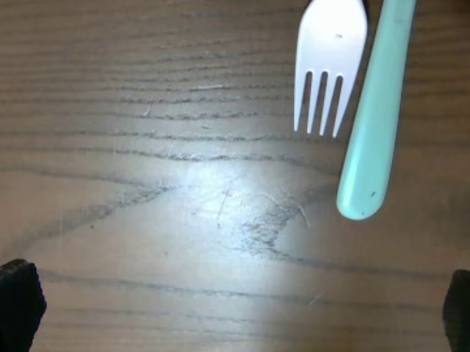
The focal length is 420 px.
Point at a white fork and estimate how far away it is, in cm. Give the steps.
Pixel: (335, 18)
Edges: (302, 17), (366, 26)
Apparent span = √((366 - 302)² + (26 - 17)²) = 65 px
True span ≈ 2.4 cm
Depth = focal length · true span / apparent span = 420 · 2.4 / 65 = 15.5 cm
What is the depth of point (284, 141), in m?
0.185
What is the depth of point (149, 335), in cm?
24.0
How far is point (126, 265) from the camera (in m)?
0.221
